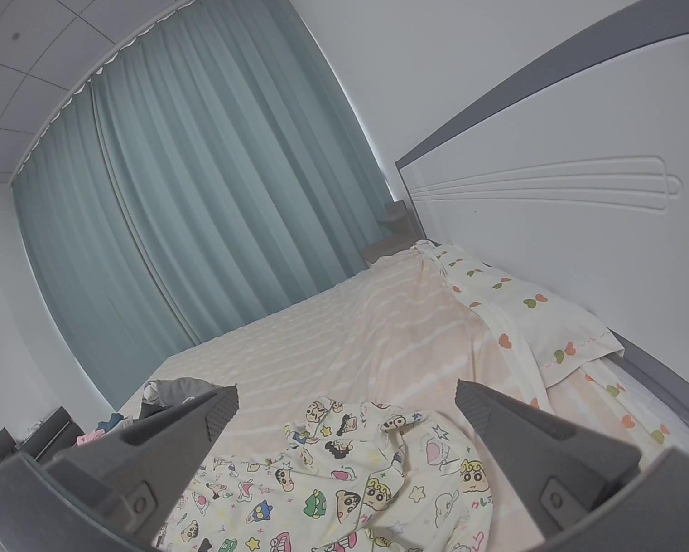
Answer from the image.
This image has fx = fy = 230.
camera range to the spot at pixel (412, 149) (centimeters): 81.4
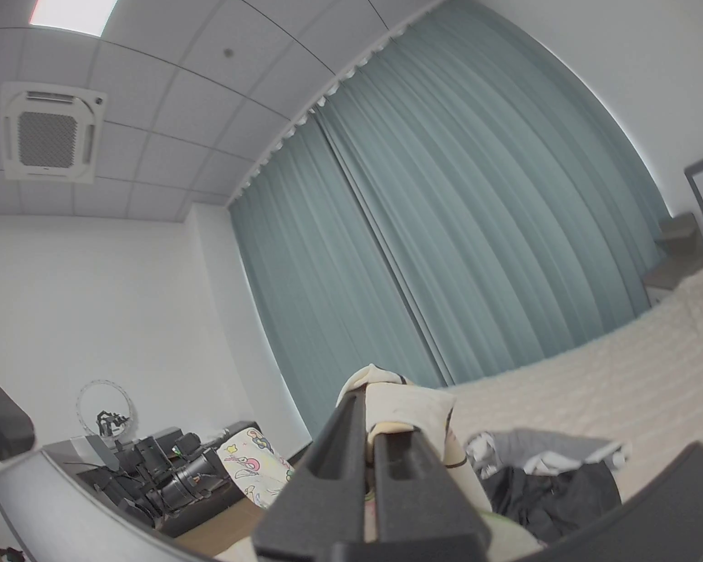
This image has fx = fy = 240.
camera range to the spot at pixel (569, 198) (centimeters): 94.3
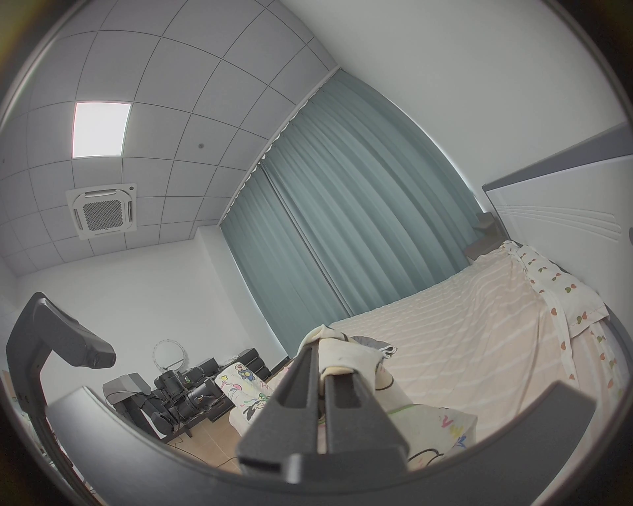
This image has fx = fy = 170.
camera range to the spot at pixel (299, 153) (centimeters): 194.8
